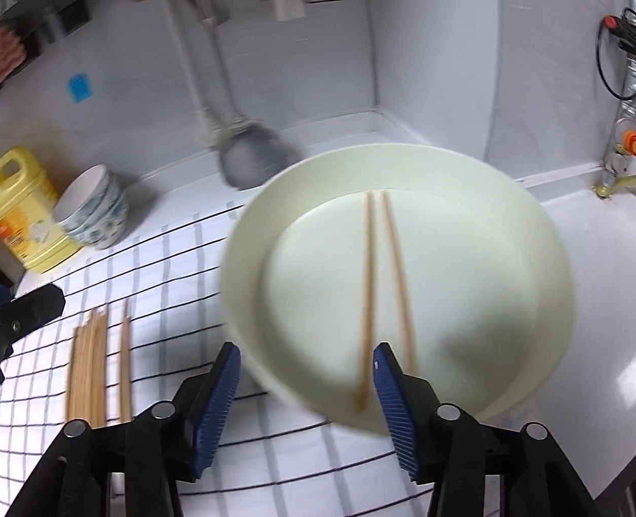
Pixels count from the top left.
nearer the camera? the spot at (464, 329) or the cream basin at (507, 198)
Going with the spot at (464, 329).

closer one? the spot at (345, 264) / the spot at (146, 258)
The closer one is the spot at (345, 264).

Say which is nearer to the lens: the spot at (381, 114) or the spot at (448, 74).
The spot at (448, 74) is closer.

